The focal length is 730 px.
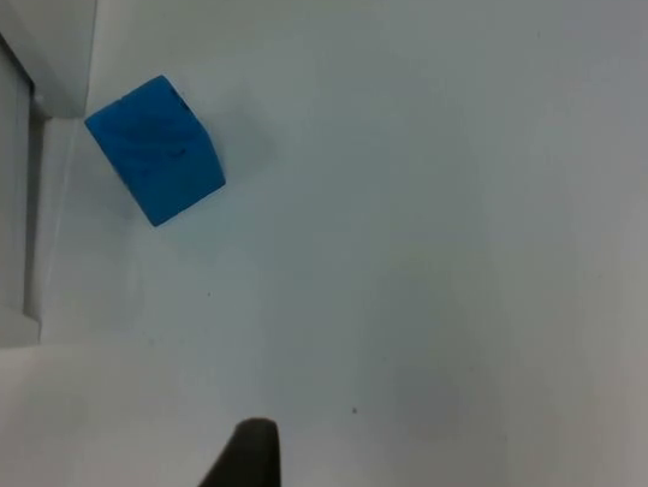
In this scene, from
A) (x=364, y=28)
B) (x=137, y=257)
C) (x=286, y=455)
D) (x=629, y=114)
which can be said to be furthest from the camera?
(x=364, y=28)

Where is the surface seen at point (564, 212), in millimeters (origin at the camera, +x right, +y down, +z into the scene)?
(134, -17, 415)

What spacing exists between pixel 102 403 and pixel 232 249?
10.7 cm

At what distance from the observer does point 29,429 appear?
37.0cm

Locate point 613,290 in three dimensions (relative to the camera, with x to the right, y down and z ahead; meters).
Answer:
(0.154, 0.025, 0.394)

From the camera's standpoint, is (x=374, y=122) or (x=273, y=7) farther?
(x=273, y=7)

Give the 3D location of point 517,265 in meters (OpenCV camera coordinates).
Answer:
(0.105, 0.012, 0.402)

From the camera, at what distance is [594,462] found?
0.358 metres

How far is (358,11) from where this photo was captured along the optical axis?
18.82 inches

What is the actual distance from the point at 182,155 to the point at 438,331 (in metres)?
0.162

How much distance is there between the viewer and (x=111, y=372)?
38.2cm

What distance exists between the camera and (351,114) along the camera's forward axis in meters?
0.445

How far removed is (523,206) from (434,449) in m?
0.146

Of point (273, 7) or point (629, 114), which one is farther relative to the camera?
point (273, 7)

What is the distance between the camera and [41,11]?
15.51 inches

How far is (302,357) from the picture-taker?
1.256 feet

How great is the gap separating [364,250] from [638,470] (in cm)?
17.5

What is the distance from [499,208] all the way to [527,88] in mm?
84

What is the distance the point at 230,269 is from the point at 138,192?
0.064m

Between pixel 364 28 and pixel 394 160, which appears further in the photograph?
pixel 364 28

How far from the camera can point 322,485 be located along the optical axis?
1.168ft

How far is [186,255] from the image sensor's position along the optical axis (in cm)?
40.9

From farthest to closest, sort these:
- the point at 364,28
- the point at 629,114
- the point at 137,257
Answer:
1. the point at 364,28
2. the point at 629,114
3. the point at 137,257
